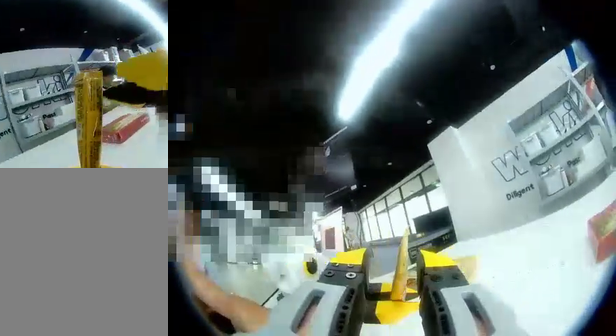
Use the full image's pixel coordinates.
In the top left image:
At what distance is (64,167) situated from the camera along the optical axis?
0.386m

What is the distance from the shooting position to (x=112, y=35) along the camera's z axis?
3769 mm

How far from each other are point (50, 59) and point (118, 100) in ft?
10.354

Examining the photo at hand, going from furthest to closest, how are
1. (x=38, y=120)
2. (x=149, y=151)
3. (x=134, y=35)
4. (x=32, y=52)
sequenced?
1. (x=134, y=35)
2. (x=32, y=52)
3. (x=38, y=120)
4. (x=149, y=151)

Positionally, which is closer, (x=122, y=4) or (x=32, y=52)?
(x=122, y=4)

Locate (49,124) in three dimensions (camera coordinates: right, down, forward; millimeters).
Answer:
(-591, 662, 2040)

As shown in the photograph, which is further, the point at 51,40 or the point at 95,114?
the point at 51,40

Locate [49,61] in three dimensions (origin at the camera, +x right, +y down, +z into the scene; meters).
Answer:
(-0.836, -0.559, 3.043)

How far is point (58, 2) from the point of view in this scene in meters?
1.941

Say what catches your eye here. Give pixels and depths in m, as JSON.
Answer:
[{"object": "yellow coffee stick pouch", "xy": [88, 136], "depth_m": 0.081}, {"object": "red box", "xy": [125, 127], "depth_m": 0.453}]

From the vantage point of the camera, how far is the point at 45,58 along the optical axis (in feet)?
9.882

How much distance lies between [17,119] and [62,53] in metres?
2.076

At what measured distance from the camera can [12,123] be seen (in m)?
1.661

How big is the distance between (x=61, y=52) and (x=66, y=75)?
72.0 centimetres

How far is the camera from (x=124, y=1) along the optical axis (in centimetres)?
232.6

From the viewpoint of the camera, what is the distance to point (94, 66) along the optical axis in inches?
135.20

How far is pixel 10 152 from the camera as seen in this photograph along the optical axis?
5.888ft

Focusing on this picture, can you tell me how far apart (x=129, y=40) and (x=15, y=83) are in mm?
4017
